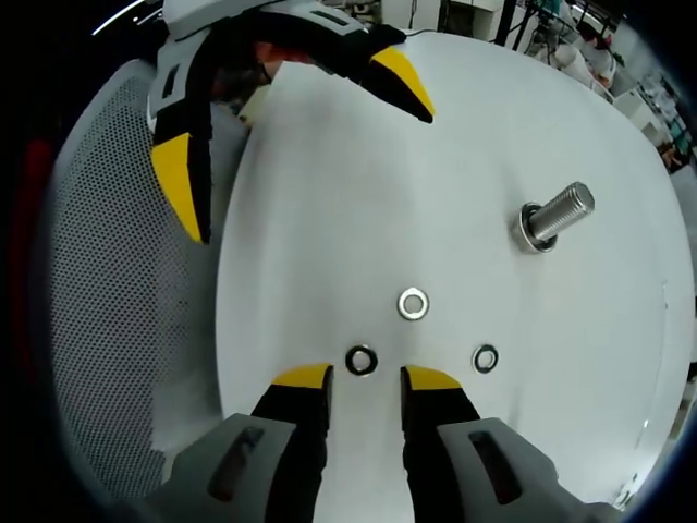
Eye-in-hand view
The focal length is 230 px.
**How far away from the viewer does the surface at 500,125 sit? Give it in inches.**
about 6.3 in

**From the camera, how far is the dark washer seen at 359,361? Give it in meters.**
about 0.132 m

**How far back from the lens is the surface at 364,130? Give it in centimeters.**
about 16.9 cm

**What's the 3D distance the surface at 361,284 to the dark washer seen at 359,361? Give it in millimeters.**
about 47 mm

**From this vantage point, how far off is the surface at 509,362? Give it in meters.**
about 0.121 m

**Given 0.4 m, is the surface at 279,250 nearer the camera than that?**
yes

